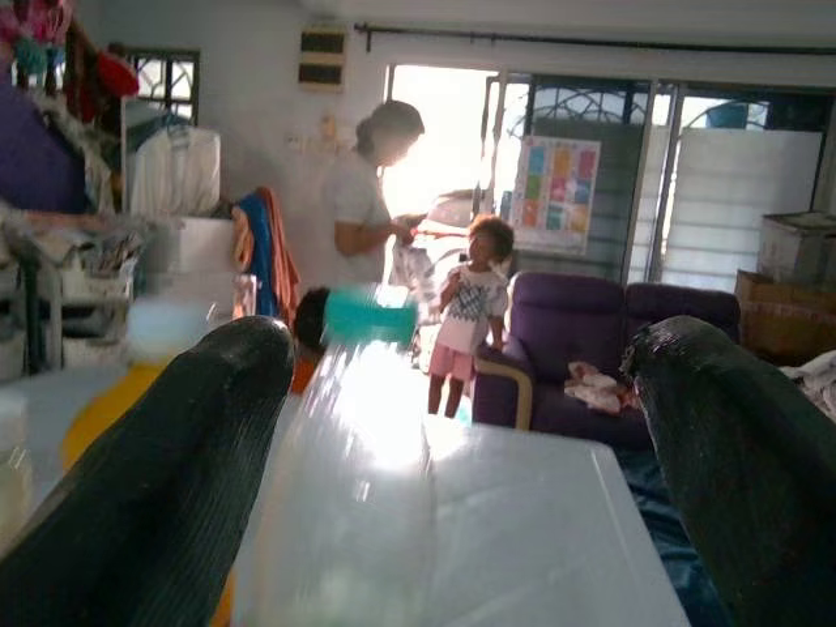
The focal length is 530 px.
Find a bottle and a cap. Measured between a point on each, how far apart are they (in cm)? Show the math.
Bottle: at (16, 460), depth: about 22.8 cm
Cap: at (353, 323), depth: about 18.2 cm
Offset in the image plane: about 16.4 cm
Depth offset = 22.8 - 18.2 = 4.6 cm
Total distance = sqrt(offset in the image plane^2 + depth offset^2) = sqrt(16.4^2 + 4.6^2) = 17.0 cm
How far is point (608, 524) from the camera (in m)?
0.479
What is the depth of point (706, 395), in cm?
7.5
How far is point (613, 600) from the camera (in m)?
0.370
